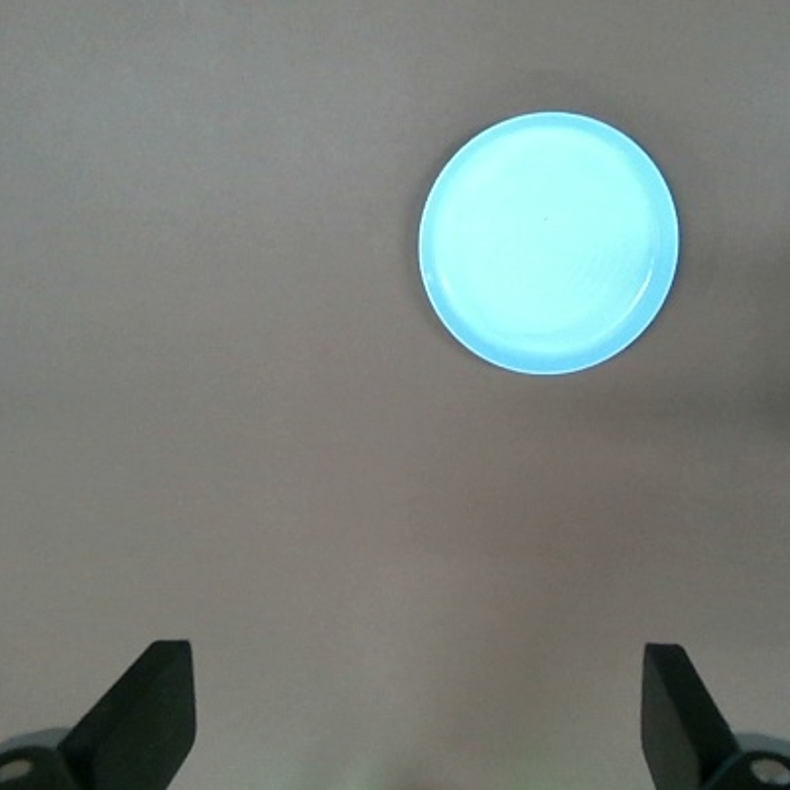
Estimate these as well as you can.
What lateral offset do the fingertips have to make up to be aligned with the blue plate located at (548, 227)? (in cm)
Seen from the wrist camera, the blue plate located at (548, 227) is offset from the fingertips by 7.0 cm to the right.
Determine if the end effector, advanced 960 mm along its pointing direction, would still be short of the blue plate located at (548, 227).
No
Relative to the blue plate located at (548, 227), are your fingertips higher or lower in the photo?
The fingertips are lower in the photo.
